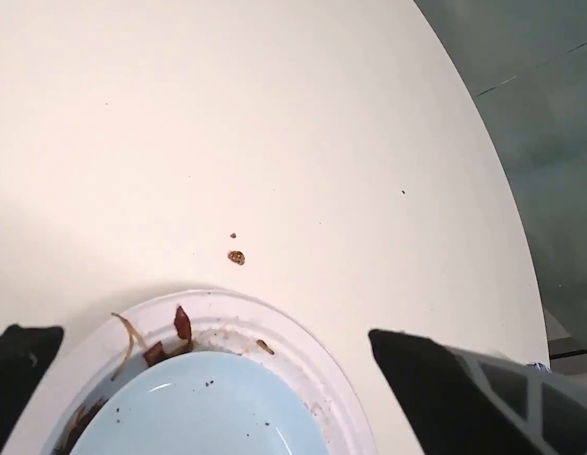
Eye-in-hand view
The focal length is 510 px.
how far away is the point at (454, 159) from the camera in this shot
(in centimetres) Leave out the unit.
65.4

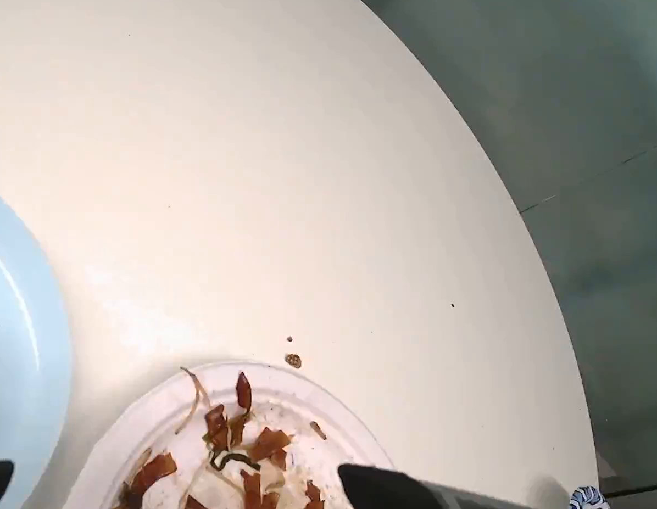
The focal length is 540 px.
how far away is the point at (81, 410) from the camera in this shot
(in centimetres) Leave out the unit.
22.2

